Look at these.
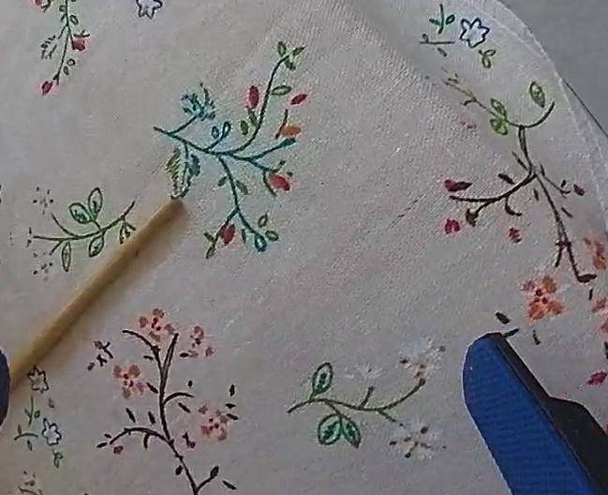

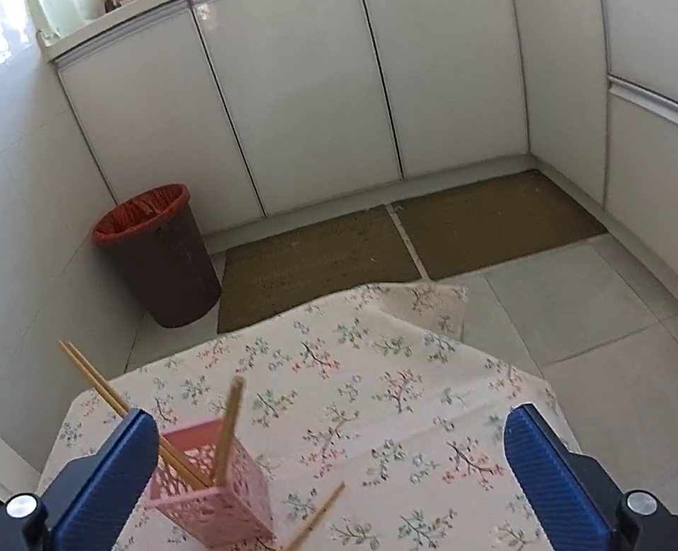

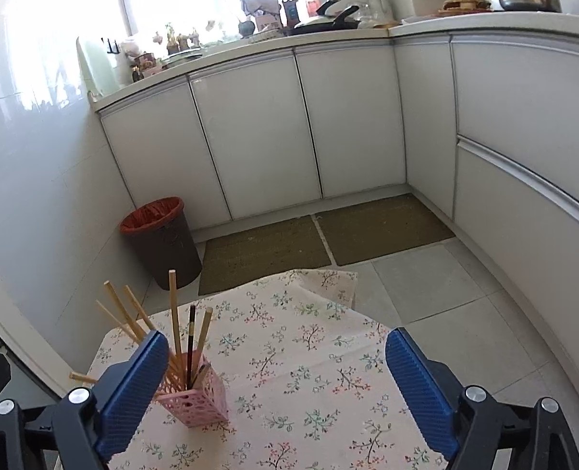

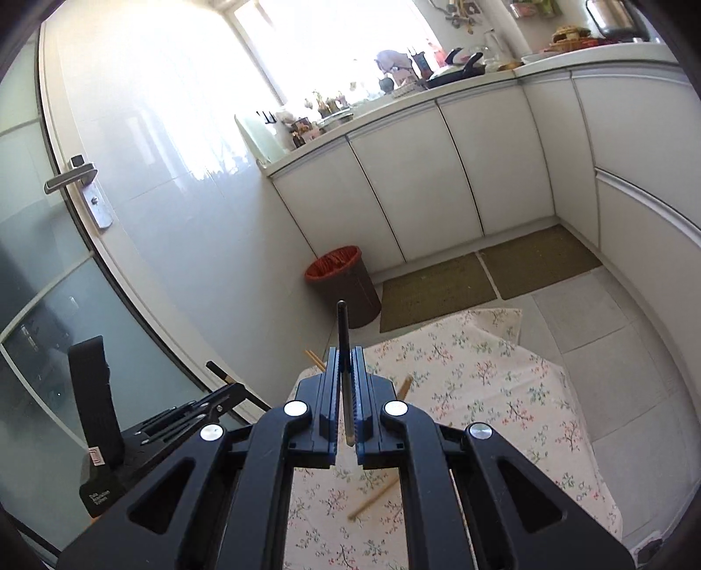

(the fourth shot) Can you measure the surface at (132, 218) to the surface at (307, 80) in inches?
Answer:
58.0 in
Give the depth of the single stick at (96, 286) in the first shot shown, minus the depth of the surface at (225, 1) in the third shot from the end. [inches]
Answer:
-27.8 in
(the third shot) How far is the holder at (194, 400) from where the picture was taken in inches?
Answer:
12.7 in
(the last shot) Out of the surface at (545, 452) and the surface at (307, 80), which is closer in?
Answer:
the surface at (545, 452)
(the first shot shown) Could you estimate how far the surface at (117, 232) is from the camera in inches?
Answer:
6.3 in
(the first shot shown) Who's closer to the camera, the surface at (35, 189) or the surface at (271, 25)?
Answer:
the surface at (271, 25)
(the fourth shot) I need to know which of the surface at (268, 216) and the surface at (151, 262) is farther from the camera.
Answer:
the surface at (268, 216)
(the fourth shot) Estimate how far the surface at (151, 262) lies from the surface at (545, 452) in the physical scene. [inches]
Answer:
34.4 in
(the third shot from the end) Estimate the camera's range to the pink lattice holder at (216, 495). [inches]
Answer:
11.0 in
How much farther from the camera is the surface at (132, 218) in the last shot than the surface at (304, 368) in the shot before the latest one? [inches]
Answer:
3.1 in
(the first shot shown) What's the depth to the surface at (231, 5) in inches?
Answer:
5.7 in
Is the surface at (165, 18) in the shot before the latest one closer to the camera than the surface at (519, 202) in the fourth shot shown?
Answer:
no
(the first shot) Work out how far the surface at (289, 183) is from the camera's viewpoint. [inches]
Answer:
5.6 in
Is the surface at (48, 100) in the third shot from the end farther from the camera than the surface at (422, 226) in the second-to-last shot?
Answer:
no
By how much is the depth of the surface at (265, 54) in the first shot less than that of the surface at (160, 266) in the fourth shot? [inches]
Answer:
16.5 in
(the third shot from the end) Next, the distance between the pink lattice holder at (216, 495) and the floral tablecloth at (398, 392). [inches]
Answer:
8.8 in
